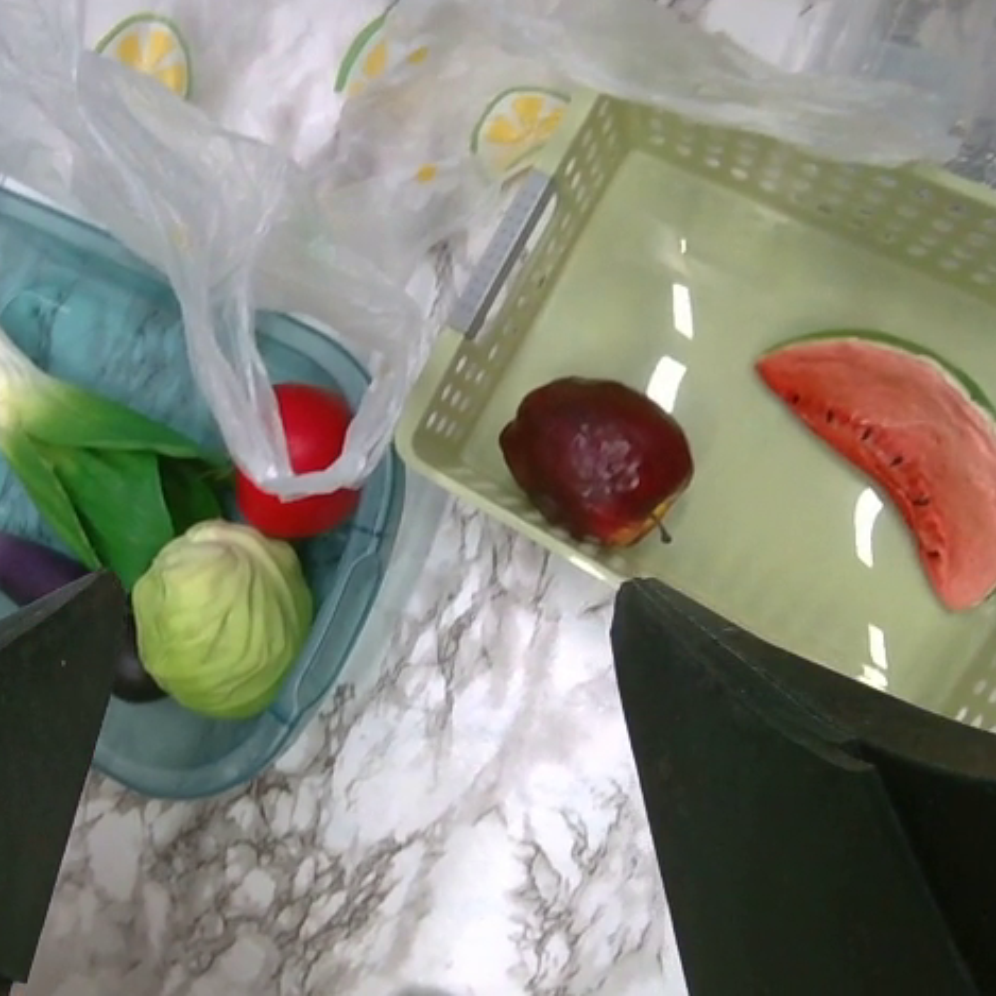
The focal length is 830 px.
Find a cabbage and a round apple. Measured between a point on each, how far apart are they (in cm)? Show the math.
Cabbage: at (221, 616), depth ~ 39.1 cm
Round apple: at (593, 461), depth ~ 37.2 cm
Offset in the image plane ~ 18.5 cm
Depth offset = 39.1 - 37.2 = 1.9 cm
Total distance = sqrt(offset in the image plane**2 + depth offset**2) = sqrt(18.5**2 + 1.9**2) = 18.6 cm
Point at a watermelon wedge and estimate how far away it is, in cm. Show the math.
Position in the image: (901, 455)
Opposite edges: (871, 479), (971, 399)
Size in pixels = sqrt((971 - 871)**2 + (479 - 399)**2) = 128 px
Actual size ~ 5.5 cm
Distance from the camera = focal length * actual size / size in pixels = 830 * 5.5 / 128 = 35.7 cm
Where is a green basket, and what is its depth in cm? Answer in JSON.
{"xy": [572, 200], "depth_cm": 40.8}
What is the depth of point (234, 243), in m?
0.284
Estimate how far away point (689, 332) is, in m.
0.427
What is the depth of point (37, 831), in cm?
11.3
